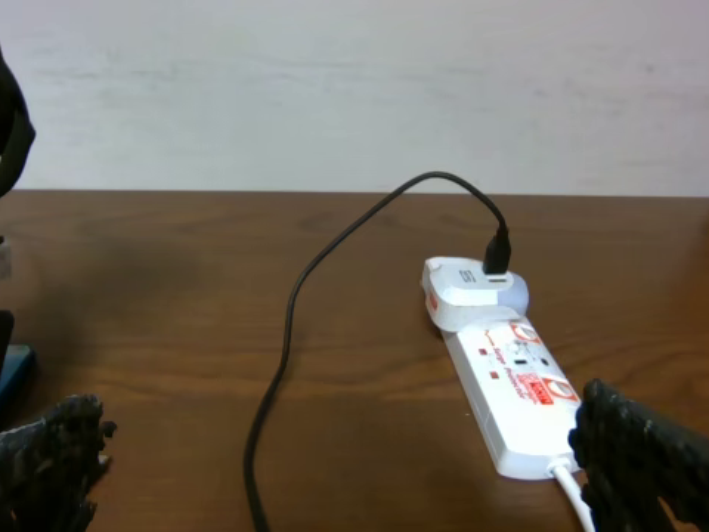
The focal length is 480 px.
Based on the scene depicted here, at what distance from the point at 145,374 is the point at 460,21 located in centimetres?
46.9

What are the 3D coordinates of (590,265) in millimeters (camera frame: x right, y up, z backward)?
(235, 1, -492)

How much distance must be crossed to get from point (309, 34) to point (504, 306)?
0.357 m

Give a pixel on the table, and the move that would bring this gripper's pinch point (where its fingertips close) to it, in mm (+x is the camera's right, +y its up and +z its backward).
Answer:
(197, 296), offset (-132, 8, -317)

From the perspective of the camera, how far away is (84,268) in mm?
438

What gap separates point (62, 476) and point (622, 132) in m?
0.675

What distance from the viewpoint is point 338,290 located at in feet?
1.413

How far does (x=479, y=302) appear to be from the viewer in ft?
1.136

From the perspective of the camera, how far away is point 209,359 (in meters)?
0.346

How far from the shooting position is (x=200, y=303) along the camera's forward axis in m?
0.401

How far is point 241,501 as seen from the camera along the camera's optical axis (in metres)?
0.254

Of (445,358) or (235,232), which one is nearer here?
(445,358)

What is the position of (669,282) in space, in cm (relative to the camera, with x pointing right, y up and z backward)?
(29.8, -1.6, -46.9)

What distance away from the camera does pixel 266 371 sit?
33.9cm

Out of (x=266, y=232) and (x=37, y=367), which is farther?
(x=266, y=232)

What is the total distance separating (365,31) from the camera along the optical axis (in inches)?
20.37

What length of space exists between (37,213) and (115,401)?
1.108 feet

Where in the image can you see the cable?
(287, 340)

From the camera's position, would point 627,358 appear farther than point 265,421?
Yes
